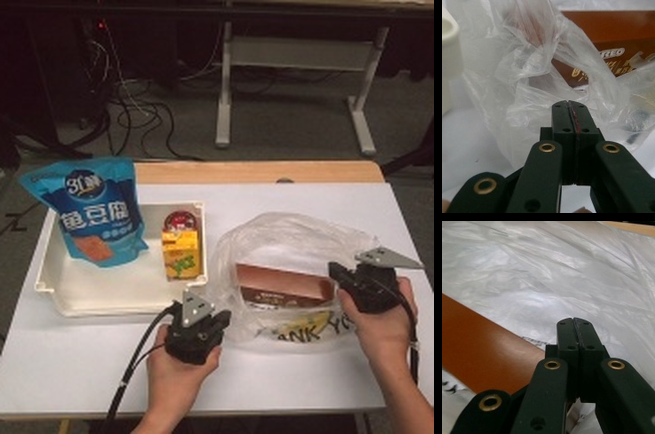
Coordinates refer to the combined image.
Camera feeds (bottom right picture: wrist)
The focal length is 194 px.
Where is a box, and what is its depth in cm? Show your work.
Location: (457, 336)
Endpoints: (443, 366), (474, 313)
Size in pixels = sqrt((474 - 443)^2 + (366 - 313)^2) = 61 px
True size ≈ 4.9 cm
Distance from the camera = focal length * true size / size in pixels = 194 * 4.9 / 61 = 15.6 cm
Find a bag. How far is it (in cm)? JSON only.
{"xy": [599, 274], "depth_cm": 26.1}
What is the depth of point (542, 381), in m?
0.064
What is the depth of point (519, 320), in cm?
22.5
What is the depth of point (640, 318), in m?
0.213
